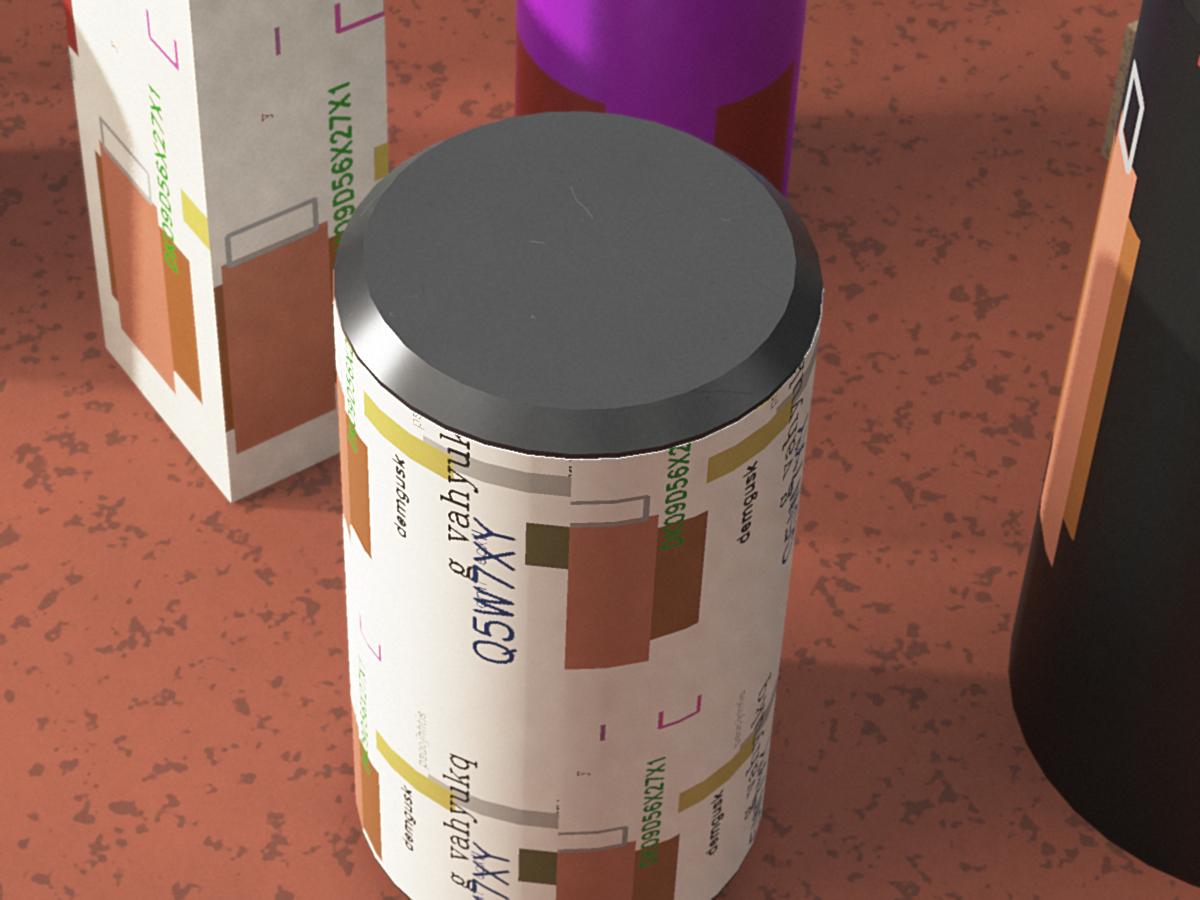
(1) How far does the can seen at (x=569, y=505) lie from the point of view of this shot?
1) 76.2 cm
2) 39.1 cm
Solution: 2
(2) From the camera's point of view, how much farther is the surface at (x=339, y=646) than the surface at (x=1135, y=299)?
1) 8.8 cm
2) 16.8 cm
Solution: 1
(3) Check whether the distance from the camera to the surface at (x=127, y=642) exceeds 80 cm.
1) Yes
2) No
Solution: 2
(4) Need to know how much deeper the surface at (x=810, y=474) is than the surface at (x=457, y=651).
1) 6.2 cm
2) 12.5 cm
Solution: 2
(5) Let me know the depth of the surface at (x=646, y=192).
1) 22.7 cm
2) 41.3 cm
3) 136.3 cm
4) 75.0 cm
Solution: 2
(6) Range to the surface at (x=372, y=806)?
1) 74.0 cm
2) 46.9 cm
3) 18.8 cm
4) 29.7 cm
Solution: 2
